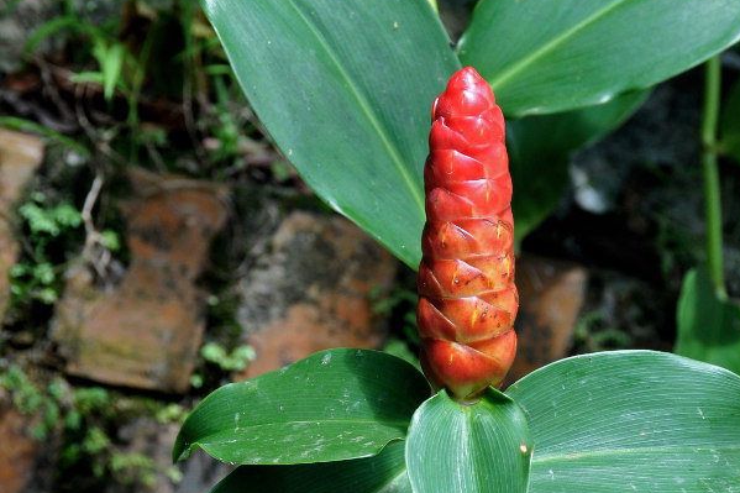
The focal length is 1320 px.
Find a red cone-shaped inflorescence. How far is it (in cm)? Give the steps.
Pixel: (466, 242)
Endpoints: (466, 398), (468, 67)
Apparent span = √((468 − 466)² + (398 − 67)²) = 331 px
True span ≈ 9.0 cm
Distance from the camera = focal length × true span / apparent span = 1320 × 9.0 / 331 = 35.9 cm
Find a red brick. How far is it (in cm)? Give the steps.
Pixel: (146, 292)
Endpoints: (109, 383), (193, 181)
Apparent span = √((193 − 109)² + (383 − 181)²) = 219 px
True span ≈ 8.9 cm
Distance from the camera = focal length × true span / apparent span = 1320 × 8.9 / 219 = 53.6 cm
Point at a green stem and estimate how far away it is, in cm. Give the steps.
Pixel: (712, 178)
Endpoints: (709, 59), (722, 299)
Apparent span = √((722 − 709)² + (299 − 59)²) = 240 px
True span ≈ 9.9 cm
Distance from the camera = focal length × true span / apparent span = 1320 × 9.9 / 240 = 54.5 cm
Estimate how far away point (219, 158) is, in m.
0.549
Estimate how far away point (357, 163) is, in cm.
39.4
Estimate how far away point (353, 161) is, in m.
0.393
